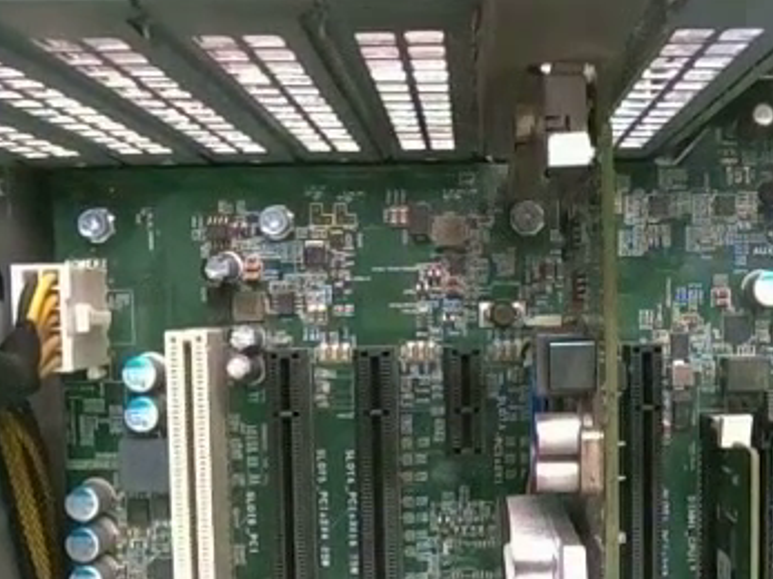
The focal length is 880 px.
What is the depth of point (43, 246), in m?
0.203
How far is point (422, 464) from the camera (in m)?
0.207
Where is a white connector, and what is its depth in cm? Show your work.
Pixel: (197, 506)
Edges: (170, 520), (230, 519)
Size in the image = sqrt((230 - 170)^2 + (520 - 519)^2) = 60 px
Real size ≈ 1.3 cm
Distance = focal length * real size / size in the image = 880 * 1.3 / 60 = 19.1 cm
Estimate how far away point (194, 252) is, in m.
0.204
